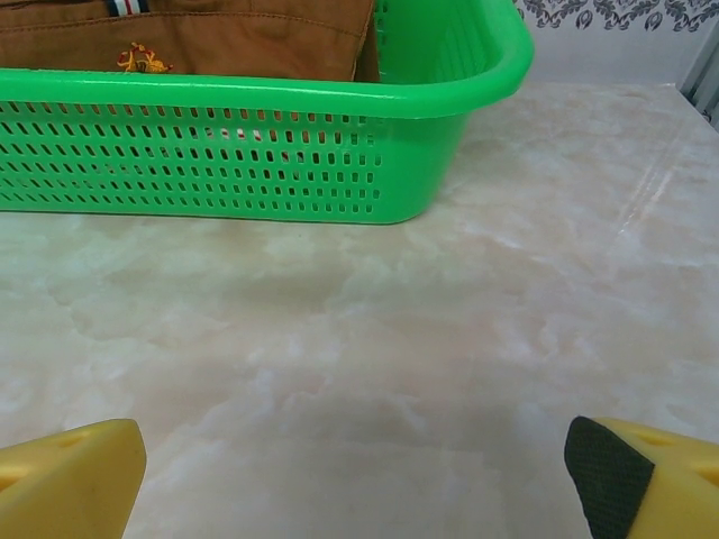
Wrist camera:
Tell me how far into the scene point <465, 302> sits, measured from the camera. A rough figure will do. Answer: 22 centimetres.
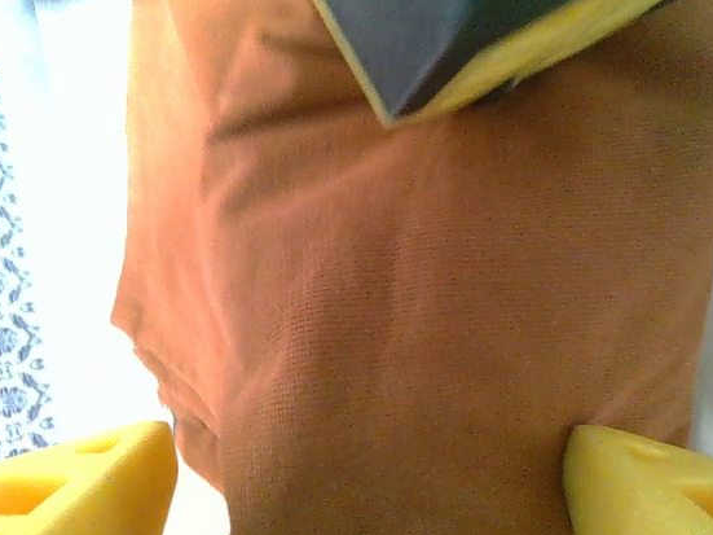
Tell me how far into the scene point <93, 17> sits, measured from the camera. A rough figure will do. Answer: 39 centimetres.
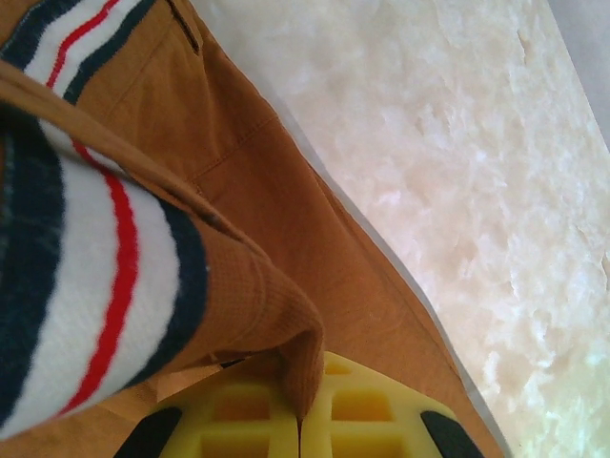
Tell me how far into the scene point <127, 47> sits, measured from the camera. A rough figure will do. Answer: 17 centimetres.
